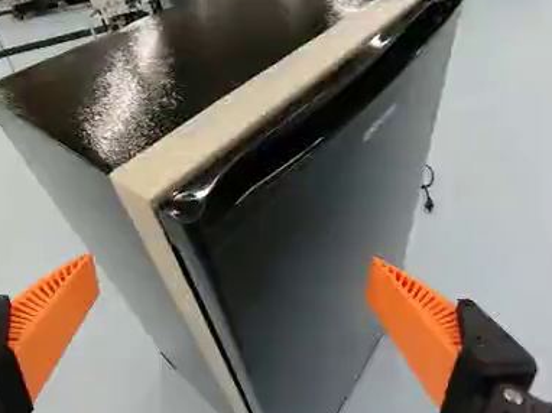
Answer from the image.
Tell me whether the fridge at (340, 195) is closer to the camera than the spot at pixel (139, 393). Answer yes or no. Yes.
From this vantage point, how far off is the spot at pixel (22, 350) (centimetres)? 11.1 cm.
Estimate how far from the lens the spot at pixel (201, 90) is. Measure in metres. 0.307 m.
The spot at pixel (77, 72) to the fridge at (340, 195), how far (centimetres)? 33.2 cm.
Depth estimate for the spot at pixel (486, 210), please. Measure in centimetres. 124.2 cm.
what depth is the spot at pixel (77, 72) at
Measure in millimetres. 376 mm.
